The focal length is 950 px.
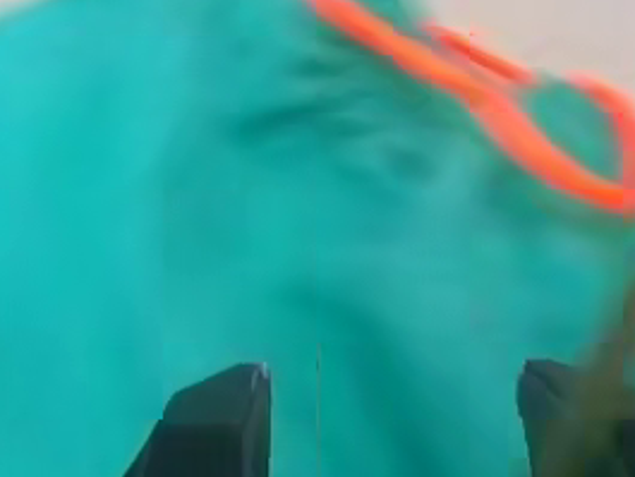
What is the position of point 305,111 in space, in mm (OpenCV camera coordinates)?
(-3, -33, 249)

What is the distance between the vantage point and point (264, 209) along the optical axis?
0.222 m

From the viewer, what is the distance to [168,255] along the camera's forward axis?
0.202 metres

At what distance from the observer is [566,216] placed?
21.2cm

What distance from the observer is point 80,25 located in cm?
25.3

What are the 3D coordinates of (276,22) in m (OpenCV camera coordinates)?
(-0.010, -0.055, 0.245)

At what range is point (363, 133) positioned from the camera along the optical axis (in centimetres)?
24.6

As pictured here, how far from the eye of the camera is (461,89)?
252mm

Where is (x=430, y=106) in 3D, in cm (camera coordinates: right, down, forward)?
(3.0, -3.5, 25.3)

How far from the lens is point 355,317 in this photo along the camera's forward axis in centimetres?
19.0

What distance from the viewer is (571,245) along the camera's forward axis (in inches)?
8.09

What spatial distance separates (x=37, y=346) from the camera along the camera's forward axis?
191 mm
